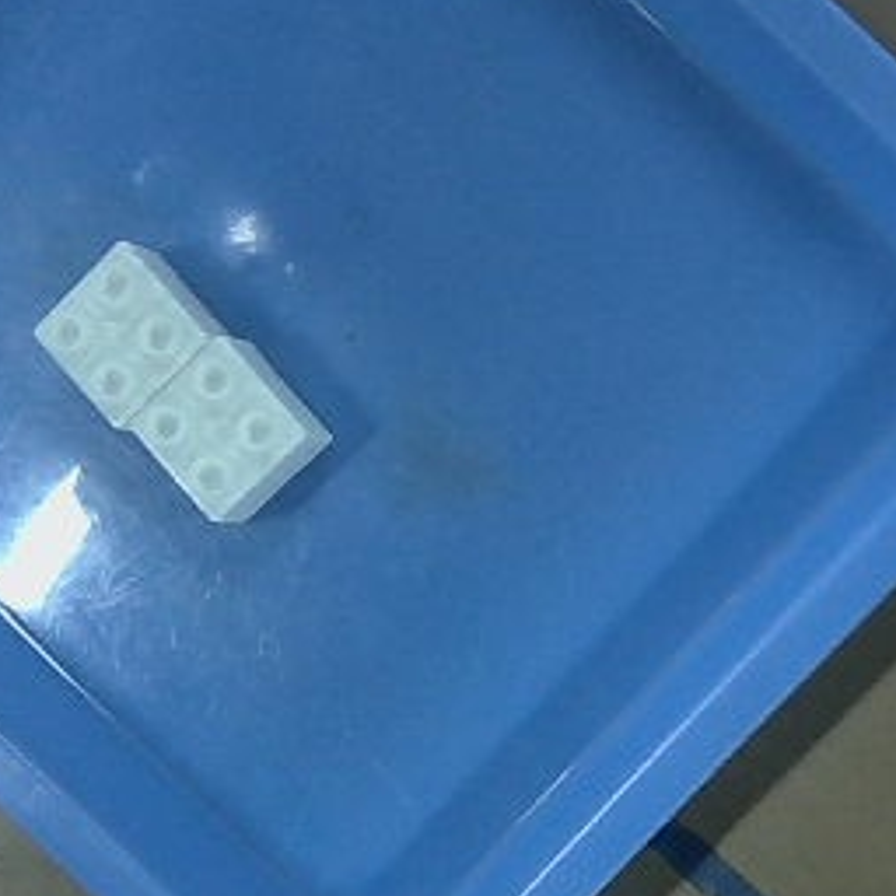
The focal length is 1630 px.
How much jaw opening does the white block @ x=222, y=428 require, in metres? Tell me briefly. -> In reality, the white block @ x=222, y=428 is 0.034 metres wide.
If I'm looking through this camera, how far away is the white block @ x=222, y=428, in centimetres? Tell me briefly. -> From the viewpoint of this photo, the white block @ x=222, y=428 is 38.6 centimetres away.
